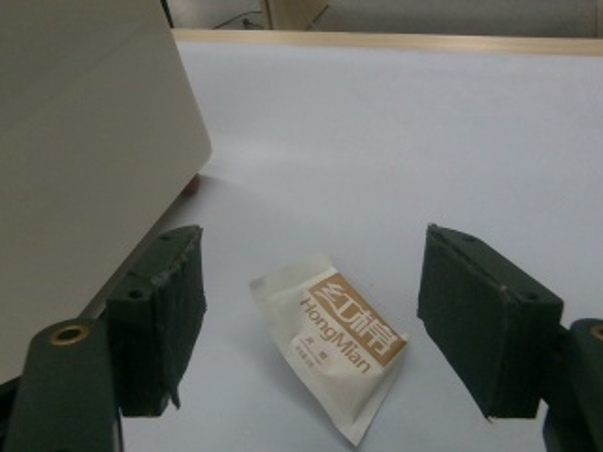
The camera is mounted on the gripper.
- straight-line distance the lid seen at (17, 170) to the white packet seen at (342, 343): 134 mm.
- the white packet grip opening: 40 mm.
